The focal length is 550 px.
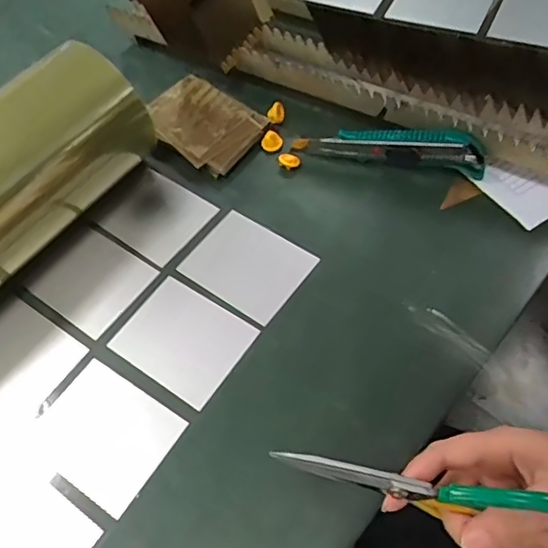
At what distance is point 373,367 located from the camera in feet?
1.392

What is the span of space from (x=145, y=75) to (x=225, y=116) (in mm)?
136

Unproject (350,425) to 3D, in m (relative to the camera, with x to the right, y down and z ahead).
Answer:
(0.057, 0.113, 0.413)

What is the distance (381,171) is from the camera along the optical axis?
1.708 feet

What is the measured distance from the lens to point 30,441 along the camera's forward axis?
41.4 cm

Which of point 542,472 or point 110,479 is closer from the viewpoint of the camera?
point 542,472

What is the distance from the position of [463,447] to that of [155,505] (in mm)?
212

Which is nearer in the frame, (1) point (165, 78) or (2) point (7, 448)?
(2) point (7, 448)

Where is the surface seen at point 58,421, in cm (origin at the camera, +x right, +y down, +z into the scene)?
(-16.4, 11.3, 42.1)

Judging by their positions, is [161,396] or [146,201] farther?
[146,201]

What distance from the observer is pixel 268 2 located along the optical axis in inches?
24.20

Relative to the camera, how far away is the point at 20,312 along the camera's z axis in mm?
474

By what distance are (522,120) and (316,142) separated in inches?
7.36

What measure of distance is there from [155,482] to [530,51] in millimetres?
439

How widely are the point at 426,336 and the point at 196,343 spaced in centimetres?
18.3

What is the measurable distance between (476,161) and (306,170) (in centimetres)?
15.5

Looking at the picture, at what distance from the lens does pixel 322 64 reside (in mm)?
575

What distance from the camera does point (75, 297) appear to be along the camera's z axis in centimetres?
47.9

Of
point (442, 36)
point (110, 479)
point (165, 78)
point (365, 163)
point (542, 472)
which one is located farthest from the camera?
point (165, 78)

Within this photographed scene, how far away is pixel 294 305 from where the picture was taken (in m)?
0.450

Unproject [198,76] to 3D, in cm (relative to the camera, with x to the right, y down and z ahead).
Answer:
(-8.3, -21.6, 60.4)

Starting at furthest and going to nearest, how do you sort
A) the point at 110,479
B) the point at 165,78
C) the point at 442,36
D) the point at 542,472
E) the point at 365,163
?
the point at 165,78, the point at 365,163, the point at 442,36, the point at 110,479, the point at 542,472

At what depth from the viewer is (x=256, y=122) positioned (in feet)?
1.790
